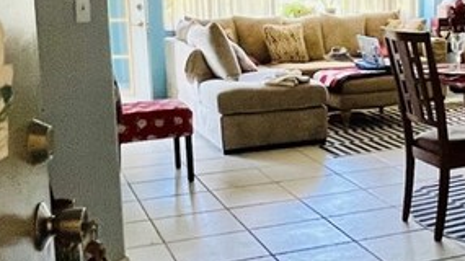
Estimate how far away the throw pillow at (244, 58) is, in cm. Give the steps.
Edge pixels: (228, 37), (243, 73)
Actual size ≈ 32.8 cm
Size in pixels = √((243 − 228)² + (73 − 37)²) = 39 px
Focal length ≈ 720 px
Depth = focal length × actual size / size in pixels = 720 × 32.8 / 39 = 605.5 cm
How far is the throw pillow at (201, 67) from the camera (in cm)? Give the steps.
Edge pixels: (189, 52), (207, 80)
Actual size ≈ 26.8 cm
Size in pixels = √((207 − 189)² + (80 − 52)²) = 33 px
Depth = focal length × actual size / size in pixels = 720 × 26.8 / 33 = 584.7 cm
